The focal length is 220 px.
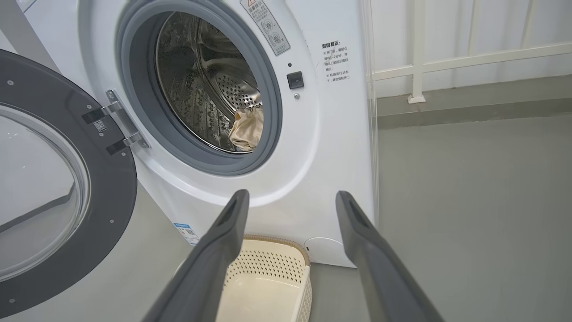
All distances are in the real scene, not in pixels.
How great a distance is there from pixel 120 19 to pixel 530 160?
1085 millimetres

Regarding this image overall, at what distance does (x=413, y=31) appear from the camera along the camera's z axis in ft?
2.801

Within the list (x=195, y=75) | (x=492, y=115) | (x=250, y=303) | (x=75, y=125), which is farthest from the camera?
(x=492, y=115)

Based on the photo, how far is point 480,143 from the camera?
0.758 meters

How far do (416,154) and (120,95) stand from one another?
0.909 meters

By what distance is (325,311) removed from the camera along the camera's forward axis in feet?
1.506

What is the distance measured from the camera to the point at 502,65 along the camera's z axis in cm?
87.8

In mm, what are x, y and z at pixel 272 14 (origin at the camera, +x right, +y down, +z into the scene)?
(-17, -184, 270)

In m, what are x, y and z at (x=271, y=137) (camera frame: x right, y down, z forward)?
(-0.025, -0.041, 0.379)

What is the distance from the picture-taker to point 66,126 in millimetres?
380

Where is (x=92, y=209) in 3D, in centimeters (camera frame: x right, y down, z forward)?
(-38.6, 9.7, 41.9)

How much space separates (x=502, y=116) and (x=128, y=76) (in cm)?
122.1

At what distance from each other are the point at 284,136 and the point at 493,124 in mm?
927

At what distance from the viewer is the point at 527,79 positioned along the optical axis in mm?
878

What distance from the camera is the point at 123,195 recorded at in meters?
0.464

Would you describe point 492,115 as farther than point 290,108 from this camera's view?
Yes

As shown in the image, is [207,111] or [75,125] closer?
[75,125]

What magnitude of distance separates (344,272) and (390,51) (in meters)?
0.889

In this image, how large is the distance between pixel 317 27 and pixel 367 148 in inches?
6.80

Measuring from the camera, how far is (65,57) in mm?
393

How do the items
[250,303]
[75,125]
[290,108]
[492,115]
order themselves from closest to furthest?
[290,108]
[75,125]
[250,303]
[492,115]

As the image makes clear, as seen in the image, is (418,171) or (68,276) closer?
(68,276)

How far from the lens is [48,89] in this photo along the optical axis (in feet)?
1.169
